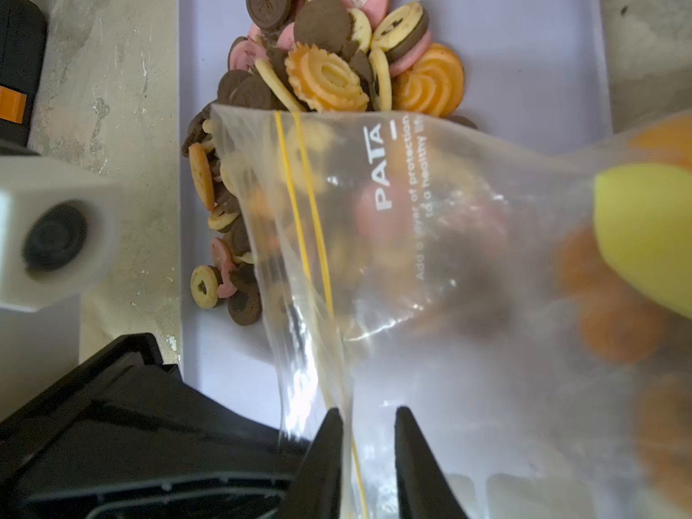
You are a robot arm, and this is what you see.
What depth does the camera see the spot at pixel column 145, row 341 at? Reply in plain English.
Roughly 147 mm.
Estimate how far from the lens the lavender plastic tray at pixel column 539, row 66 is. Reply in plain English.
Somewhere near 129 mm.
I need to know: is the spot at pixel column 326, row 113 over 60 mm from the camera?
Yes.
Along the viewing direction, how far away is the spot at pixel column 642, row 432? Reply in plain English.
Roughly 108 mm.
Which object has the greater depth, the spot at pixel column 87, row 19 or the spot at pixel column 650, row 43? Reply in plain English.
The spot at pixel column 87, row 19 lies farther out.
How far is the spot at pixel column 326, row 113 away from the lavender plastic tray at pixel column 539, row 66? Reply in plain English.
It's about 101 mm.
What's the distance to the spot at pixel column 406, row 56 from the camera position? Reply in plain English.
Somewhere near 139 mm.
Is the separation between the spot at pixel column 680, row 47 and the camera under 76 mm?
No.
